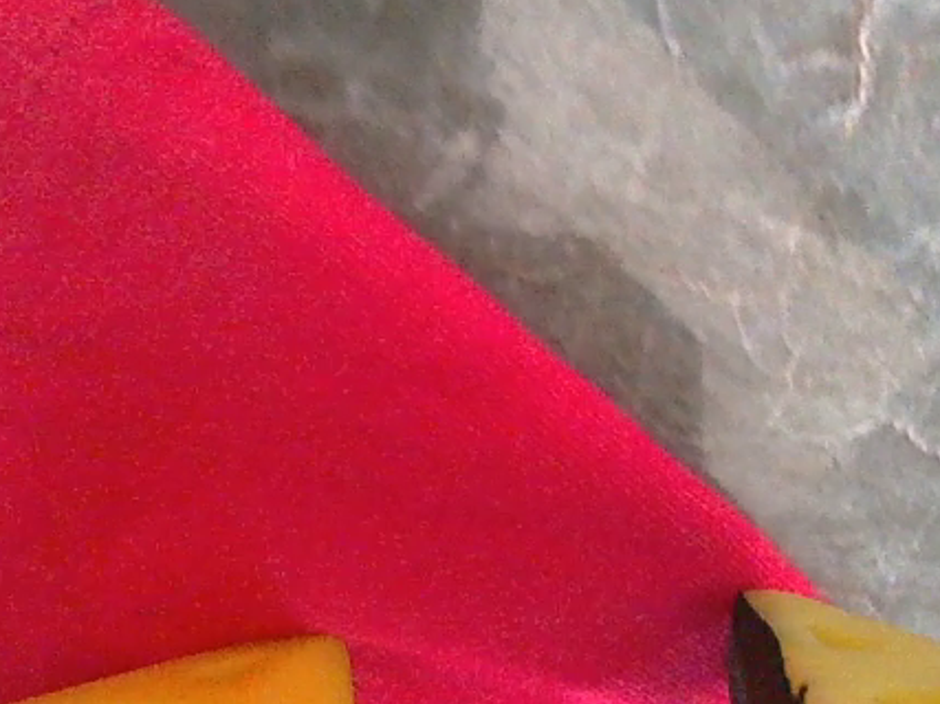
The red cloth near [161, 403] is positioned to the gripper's left.
